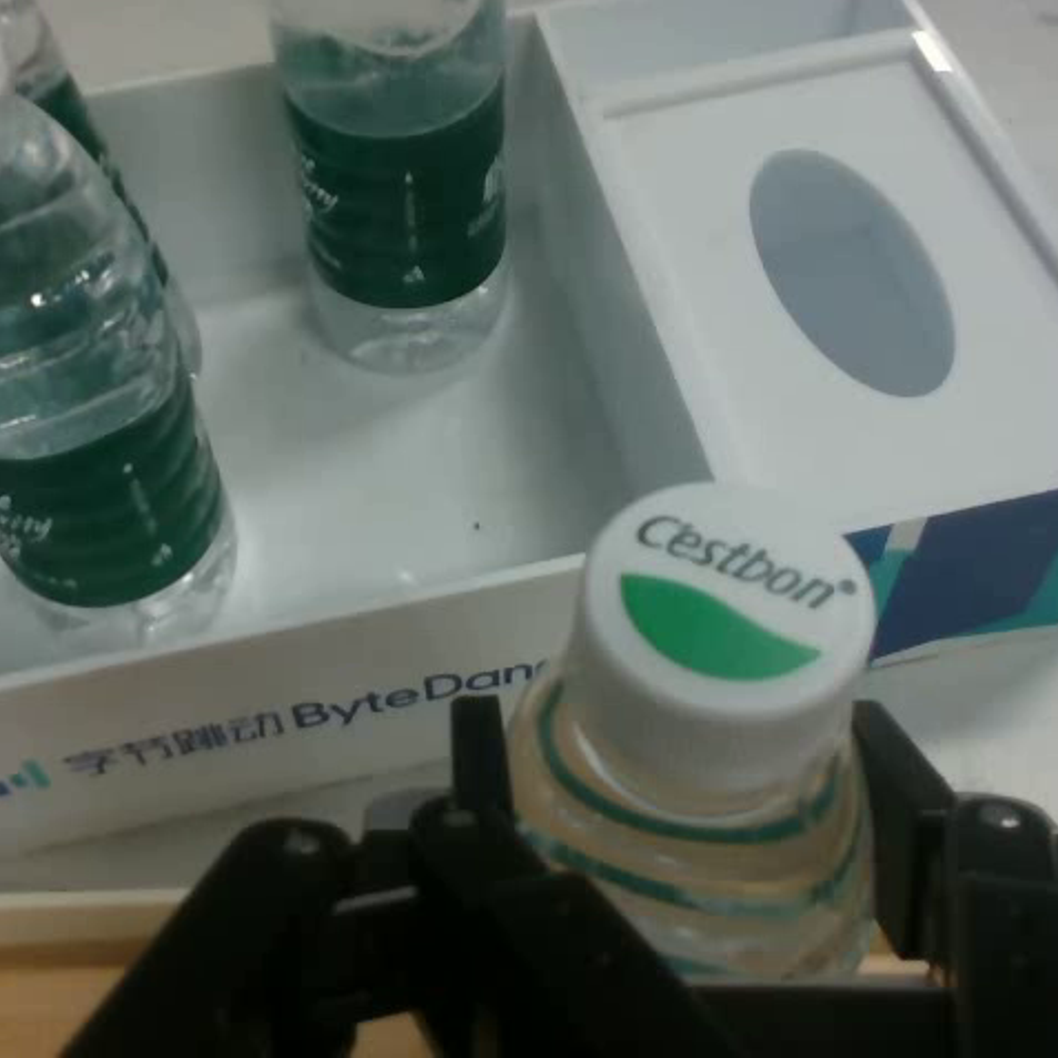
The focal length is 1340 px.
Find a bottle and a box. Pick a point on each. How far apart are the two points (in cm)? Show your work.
Bottle: pixel (391, 76), depth ≈ 33.6 cm
Box: pixel (795, 276), depth ≈ 34.4 cm
Gap across the image ≈ 11.3 cm
Depth gap = 34.4 - 33.6 = 0.8 cm
Total distance = √(gap across the image² + depth gap²) = √(11.3² + 0.8²) = 11.3 cm
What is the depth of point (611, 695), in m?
0.145
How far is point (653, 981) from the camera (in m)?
0.099
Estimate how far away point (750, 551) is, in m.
0.151
